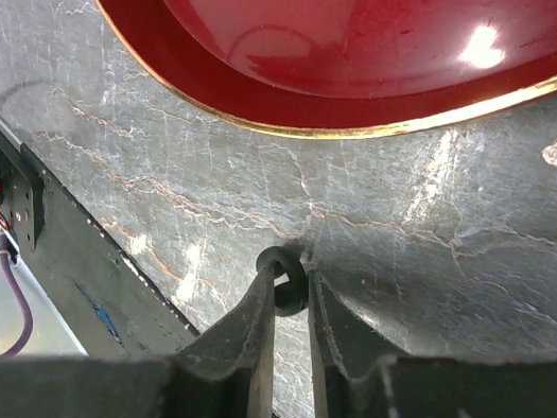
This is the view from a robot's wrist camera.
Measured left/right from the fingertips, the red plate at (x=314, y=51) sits 7 millimetres right.
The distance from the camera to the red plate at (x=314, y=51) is 131 millimetres.
